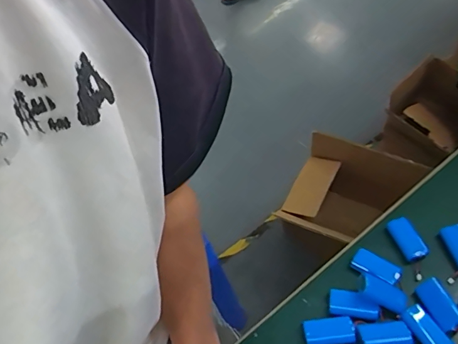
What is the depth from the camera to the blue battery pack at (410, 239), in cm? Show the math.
Edges: (393, 219), (420, 259)
Physical span parallel to the image plane ≈ 7.5 cm
Apparent span = √((420 - 393)² + (259 - 219)²) = 48 px
Focal length ≈ 420 px
Distance = focal length × physical span / apparent span = 420 × 7.5 / 48 = 65.6 cm
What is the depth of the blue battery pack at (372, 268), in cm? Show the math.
Edges: (353, 255), (400, 278)
Physical span parallel to the image plane ≈ 7.7 cm
Apparent span = √((400 - 353)² + (278 - 255)²) = 52 px
Distance = focal length × physical span / apparent span = 420 × 7.7 / 52 = 62.2 cm
